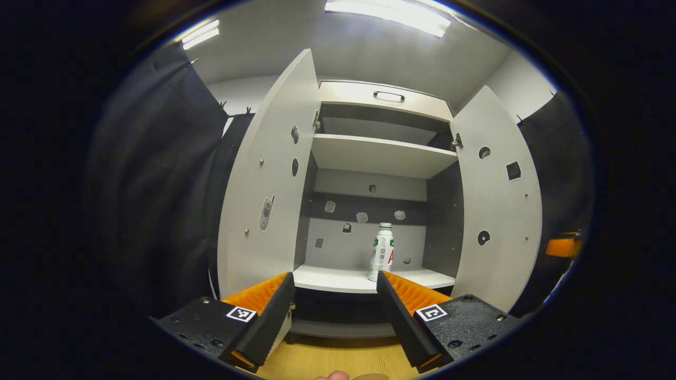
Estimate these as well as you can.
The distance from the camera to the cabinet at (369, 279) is eighteen inches.
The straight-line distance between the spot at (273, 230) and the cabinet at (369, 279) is fourteen inches.
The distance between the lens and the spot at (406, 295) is four inches.
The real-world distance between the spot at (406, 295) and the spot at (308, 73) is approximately eighteen inches.
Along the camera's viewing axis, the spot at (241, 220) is six inches out.
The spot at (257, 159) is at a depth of seven inches.
